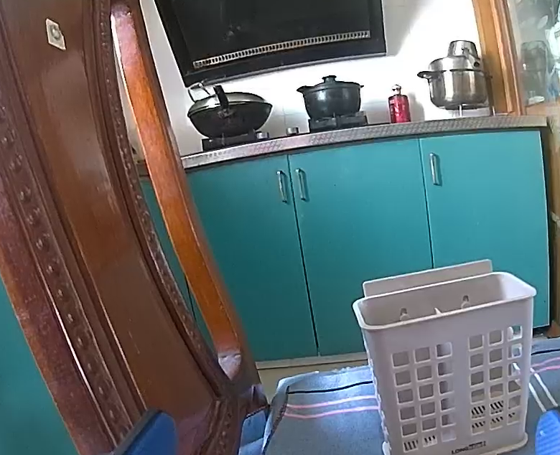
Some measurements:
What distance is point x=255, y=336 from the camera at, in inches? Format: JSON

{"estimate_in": 60.0}

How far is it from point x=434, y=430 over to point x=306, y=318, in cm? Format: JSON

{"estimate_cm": 117.0}

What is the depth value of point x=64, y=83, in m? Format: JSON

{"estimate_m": 0.278}

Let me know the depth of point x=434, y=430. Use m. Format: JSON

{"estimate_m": 0.324}

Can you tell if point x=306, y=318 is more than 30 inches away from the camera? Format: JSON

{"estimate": true}

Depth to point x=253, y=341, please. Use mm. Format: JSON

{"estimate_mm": 1527}

